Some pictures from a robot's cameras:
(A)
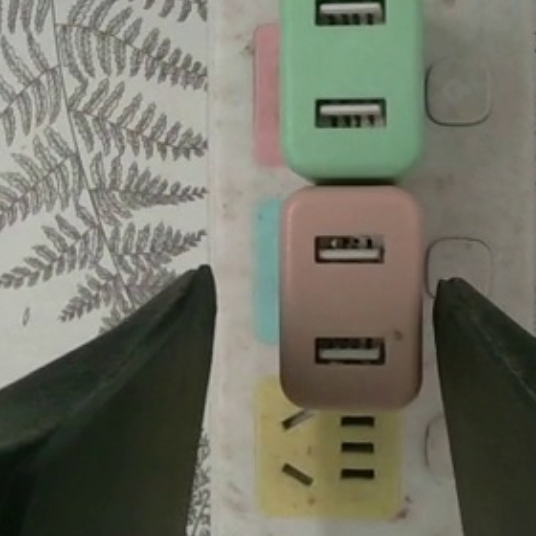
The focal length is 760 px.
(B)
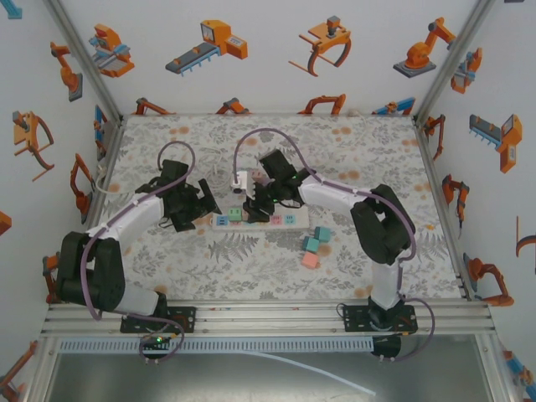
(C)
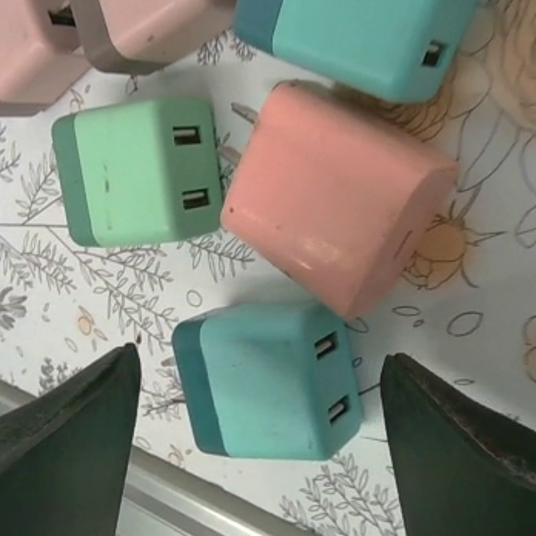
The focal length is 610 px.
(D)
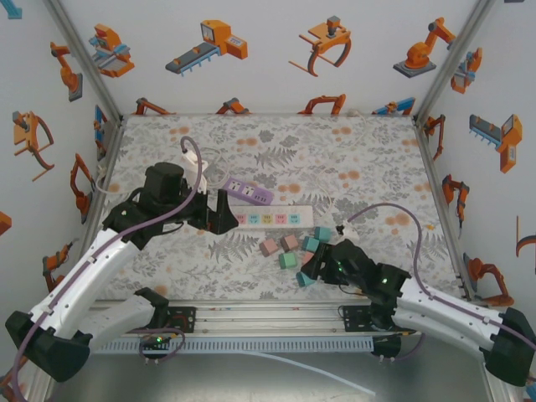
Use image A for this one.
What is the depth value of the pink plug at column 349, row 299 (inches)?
It's about 5.2 in away.
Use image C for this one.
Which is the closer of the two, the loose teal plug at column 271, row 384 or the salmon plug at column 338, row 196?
The nearer one is the salmon plug.
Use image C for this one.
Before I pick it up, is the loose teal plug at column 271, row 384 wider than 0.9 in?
Yes
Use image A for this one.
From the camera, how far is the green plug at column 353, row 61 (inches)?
Roughly 5.2 in from the viewpoint.
